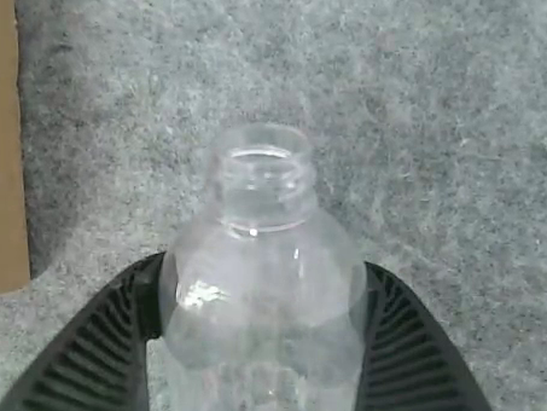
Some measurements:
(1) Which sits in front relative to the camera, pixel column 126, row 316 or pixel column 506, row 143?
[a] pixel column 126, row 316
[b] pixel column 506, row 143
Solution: [a]
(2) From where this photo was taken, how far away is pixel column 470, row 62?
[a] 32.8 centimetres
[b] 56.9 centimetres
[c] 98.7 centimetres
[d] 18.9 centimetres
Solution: [d]
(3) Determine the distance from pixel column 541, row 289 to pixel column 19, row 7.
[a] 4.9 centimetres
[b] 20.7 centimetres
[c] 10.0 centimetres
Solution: [b]
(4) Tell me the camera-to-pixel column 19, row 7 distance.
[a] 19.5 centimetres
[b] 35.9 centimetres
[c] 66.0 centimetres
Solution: [a]
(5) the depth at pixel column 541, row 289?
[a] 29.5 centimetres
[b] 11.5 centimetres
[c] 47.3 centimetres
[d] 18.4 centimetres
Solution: [d]
